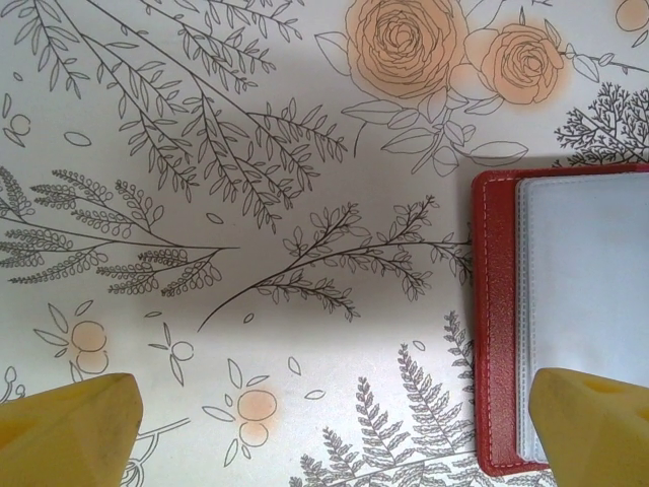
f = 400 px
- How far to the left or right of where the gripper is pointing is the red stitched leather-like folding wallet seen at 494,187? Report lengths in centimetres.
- 5.1 centimetres right to line up with the red stitched leather-like folding wallet seen at 494,187.
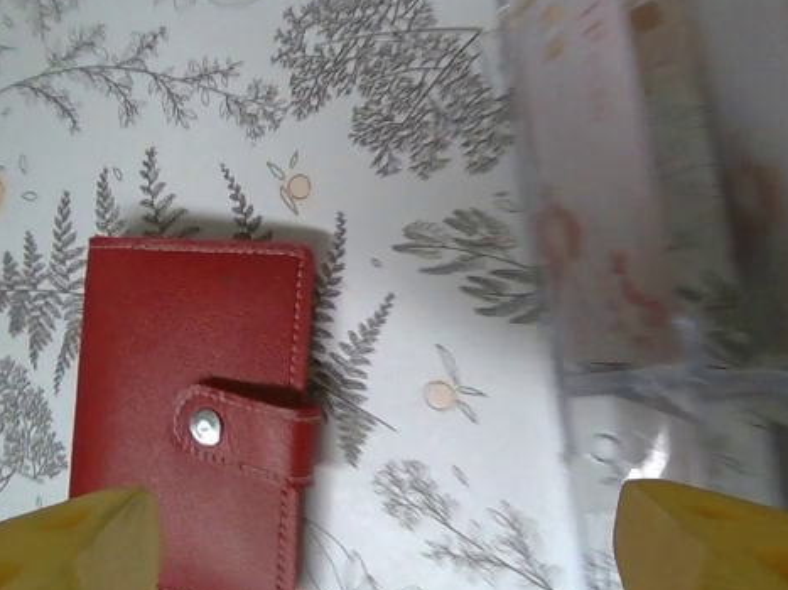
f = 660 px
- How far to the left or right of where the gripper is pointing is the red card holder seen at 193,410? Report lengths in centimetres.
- 5.2 centimetres left to line up with the red card holder seen at 193,410.
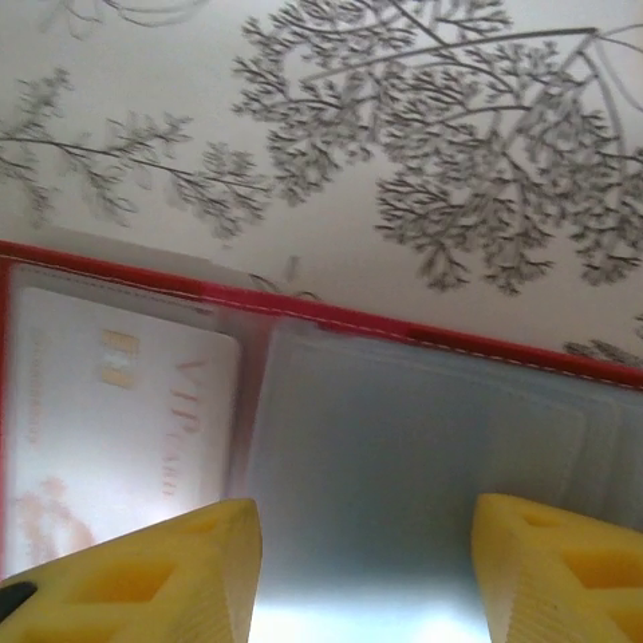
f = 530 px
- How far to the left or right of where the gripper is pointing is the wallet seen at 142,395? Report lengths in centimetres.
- 4.7 centimetres left to line up with the wallet seen at 142,395.
